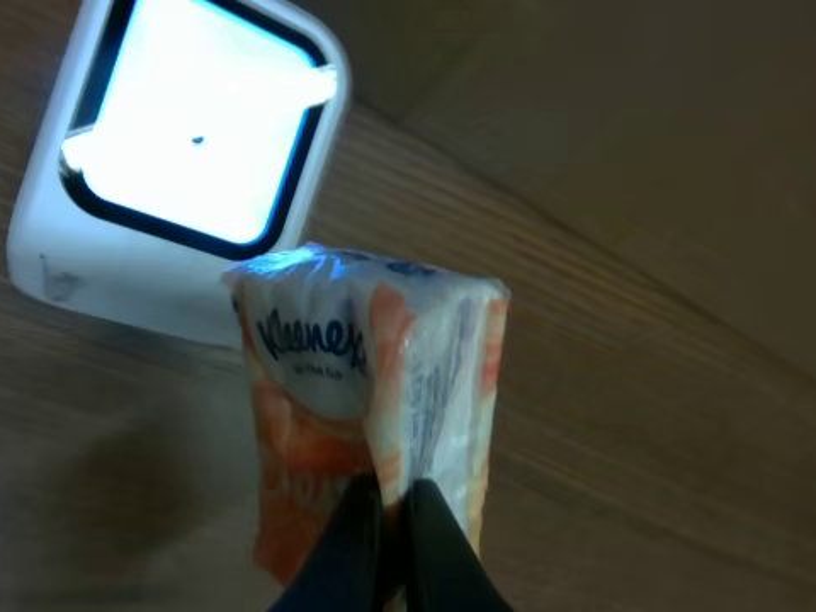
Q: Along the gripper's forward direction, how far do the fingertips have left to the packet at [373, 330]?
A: 5mm
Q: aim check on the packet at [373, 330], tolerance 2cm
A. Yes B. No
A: B
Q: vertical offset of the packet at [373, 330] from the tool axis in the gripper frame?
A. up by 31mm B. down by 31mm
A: A
